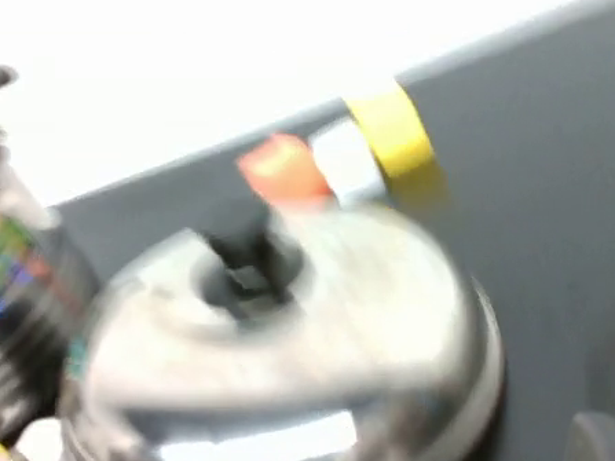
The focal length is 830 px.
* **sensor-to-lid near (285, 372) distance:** 34.0 cm
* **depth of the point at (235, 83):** 70.5 cm
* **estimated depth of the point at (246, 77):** 70.1 cm
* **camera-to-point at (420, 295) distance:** 37.2 cm
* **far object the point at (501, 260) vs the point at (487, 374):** the point at (501, 260)
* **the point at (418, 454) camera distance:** 32.4 cm
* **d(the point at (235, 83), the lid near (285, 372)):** 41.1 cm
